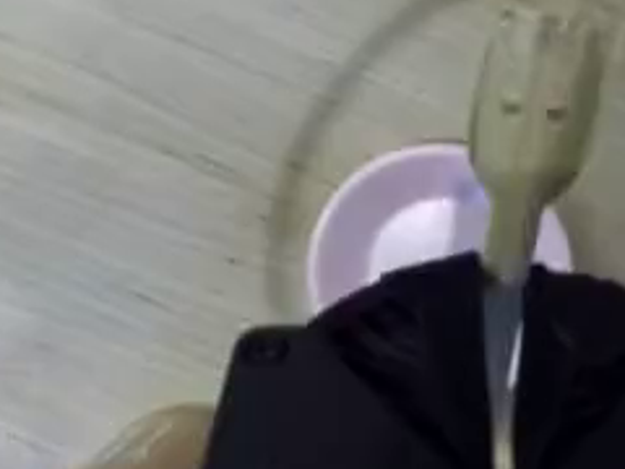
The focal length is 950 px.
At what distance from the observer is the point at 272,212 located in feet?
0.997

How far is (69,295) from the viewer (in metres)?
0.324

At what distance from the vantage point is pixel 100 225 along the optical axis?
0.318 metres

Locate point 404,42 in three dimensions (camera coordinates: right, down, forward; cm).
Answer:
(2.8, -5.8, 28.6)

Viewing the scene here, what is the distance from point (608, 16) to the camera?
26.9 cm

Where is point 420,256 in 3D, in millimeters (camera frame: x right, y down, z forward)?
(33, 7, 289)

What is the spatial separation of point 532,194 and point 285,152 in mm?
126

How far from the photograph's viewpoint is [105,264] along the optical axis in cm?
32.0

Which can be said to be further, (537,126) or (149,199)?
(149,199)

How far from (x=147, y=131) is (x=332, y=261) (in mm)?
72

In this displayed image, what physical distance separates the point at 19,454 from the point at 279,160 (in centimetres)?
13.2

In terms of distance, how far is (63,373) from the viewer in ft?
1.080

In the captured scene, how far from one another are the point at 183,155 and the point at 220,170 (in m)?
0.012

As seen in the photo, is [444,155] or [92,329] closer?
[444,155]

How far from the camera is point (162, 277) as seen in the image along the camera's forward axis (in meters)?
0.316

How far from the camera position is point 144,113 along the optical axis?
30.9cm

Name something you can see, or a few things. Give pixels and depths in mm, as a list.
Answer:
- pink plate [402,230]: 288 mm
- slim pale wooden utensil [532,87]: 183 mm

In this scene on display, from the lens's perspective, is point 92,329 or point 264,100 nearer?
point 264,100
